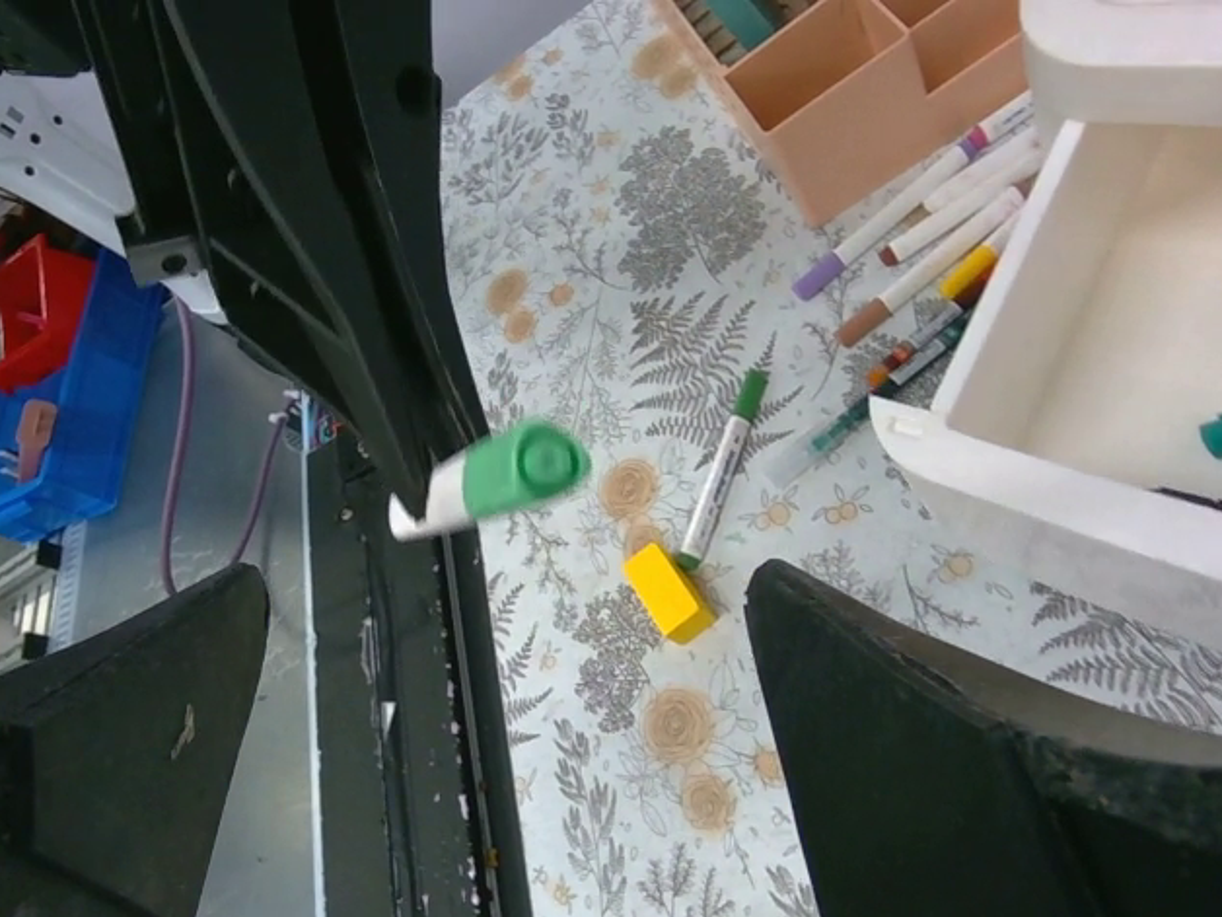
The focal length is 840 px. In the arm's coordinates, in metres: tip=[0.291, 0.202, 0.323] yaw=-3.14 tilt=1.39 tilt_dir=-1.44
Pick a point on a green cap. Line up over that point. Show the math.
Green cap: at (530, 462)
Going straight down, the gripper lands at: (903, 778)
Offset right in the picture ≈ 0.025 m (measured in the arm's xy plane; from this camera angle, the point appears left of the landing spot)
Offset up in the picture ≈ 0.004 m
Picture right, in the arm's axes = (cos(yaw), sin(yaw)) = (cos(-3.14), sin(-3.14)) = (-1.000, -0.002)
Picture up, in the arm's axes = (-sin(yaw), cos(yaw)) = (0.002, -1.000)
Move = offset right * picture right + offset up * picture up = 0.025 * (-1.000, -0.002) + 0.004 * (0.002, -1.000) = (-0.025, -0.004) m
Target = tip + move = (0.291, 0.202) + (-0.025, -0.004) = (0.266, 0.198) m
Length of the move = sqrt((-0.025)^2 + (-0.004)^2) = 0.025 m
Lined up before moving (within 0.02 m)? 0.025 >= 0.02, so no
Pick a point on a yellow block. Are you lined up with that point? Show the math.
Yellow block: at (666, 592)
Going straight down, the gripper lands at: (903, 778)
Offset right in the picture ≈ -0.097 m
Offset up in the picture ≈ 0.101 m
Picture right, in the arm's axes = (cos(yaw), sin(yaw)) = (cos(-3.14), sin(-3.14)) = (-1.000, -0.002)
Picture up, in the arm's axes = (-sin(yaw), cos(yaw)) = (0.002, -1.000)
Move = offset right * picture right + offset up * picture up = -0.097 * (-1.000, -0.002) + 0.101 * (0.002, -1.000) = (0.097, -0.101) m
Target = tip + move = (0.291, 0.202) + (0.097, -0.101) = (0.388, 0.101) m
Length of the move = sqrt(0.097^2 + (-0.101)^2) = 0.140 m
Lined up (within 0.02 m)? 0.140 >= 0.02, so no
